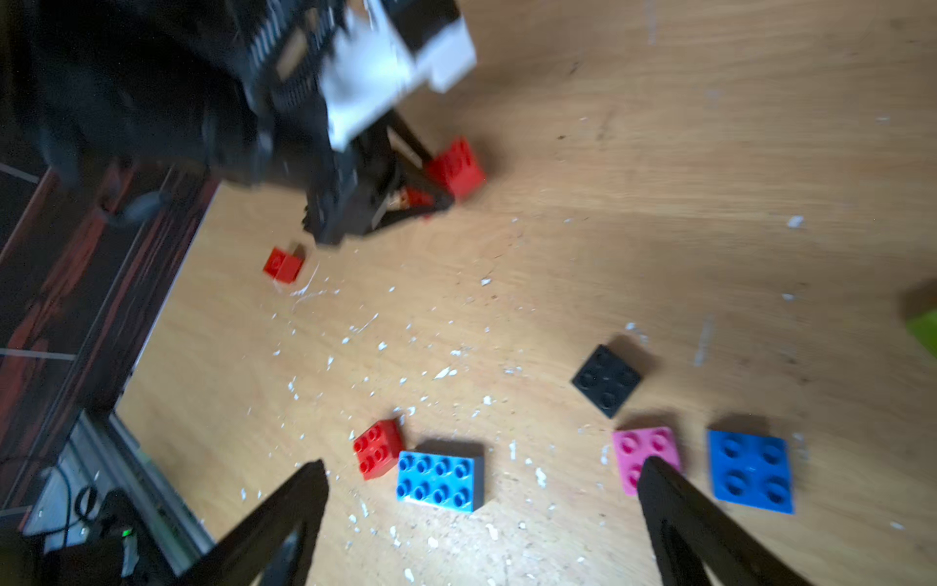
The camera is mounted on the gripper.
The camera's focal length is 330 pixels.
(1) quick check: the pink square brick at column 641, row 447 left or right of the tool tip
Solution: right
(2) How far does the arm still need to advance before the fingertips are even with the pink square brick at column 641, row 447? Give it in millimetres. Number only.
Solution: 69
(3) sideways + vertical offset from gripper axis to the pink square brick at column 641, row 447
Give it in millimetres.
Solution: right: 95, then down: 71
